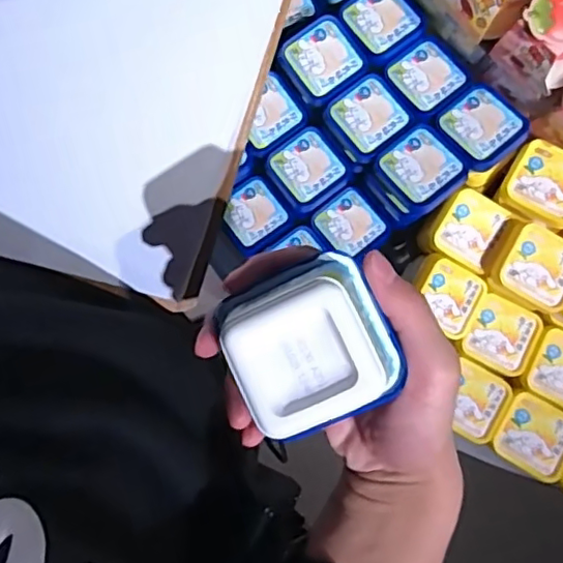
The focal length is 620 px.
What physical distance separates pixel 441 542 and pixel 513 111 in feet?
1.41

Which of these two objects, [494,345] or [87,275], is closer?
[87,275]

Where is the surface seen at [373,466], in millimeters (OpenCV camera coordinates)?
(46, 92, 327)

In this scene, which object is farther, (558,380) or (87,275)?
(558,380)

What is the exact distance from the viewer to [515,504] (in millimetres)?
2042

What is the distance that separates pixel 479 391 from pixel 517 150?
0.25 metres

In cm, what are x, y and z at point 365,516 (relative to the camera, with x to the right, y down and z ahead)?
(4.3, 11.8, 32.9)

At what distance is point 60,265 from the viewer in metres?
0.39

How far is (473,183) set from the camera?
639 mm

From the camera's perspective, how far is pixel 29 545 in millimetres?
222

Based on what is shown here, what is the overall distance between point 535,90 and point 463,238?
0.525 feet

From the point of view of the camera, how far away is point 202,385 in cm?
40.0

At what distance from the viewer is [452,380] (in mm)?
281

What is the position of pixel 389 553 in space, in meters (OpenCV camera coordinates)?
(0.053, 0.132, 0.321)

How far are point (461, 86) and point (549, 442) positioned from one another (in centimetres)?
36.7

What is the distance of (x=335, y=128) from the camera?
0.62 metres

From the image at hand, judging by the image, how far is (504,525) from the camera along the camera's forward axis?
6.532 ft

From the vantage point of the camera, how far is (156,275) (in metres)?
0.41

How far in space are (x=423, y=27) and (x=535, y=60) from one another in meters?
0.14

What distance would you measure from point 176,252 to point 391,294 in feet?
0.57
